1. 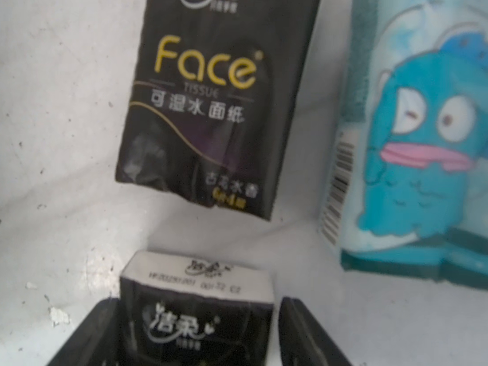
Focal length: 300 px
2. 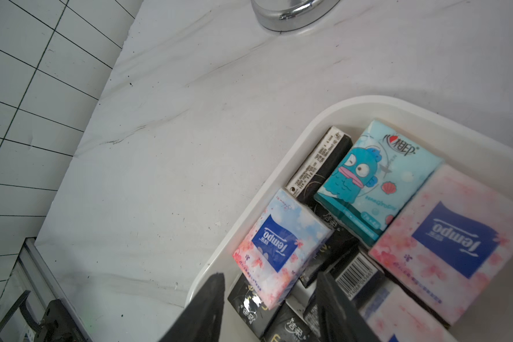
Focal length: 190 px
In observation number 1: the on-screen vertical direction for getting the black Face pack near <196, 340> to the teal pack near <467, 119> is up
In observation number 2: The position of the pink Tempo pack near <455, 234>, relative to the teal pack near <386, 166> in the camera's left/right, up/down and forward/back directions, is 3.0 cm to the right, 3.9 cm down and 2.2 cm back.
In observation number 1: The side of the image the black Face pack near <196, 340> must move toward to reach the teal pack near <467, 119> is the right.
